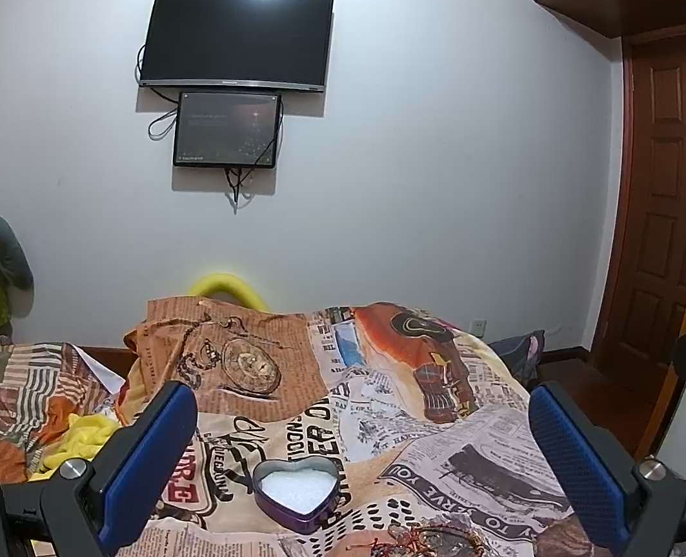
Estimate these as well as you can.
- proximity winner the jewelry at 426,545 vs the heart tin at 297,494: jewelry
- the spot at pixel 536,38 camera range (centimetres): 157
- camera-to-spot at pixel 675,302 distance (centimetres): 143
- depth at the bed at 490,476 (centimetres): 41
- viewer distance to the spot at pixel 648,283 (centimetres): 162
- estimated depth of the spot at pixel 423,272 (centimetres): 174
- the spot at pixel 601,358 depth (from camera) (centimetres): 193
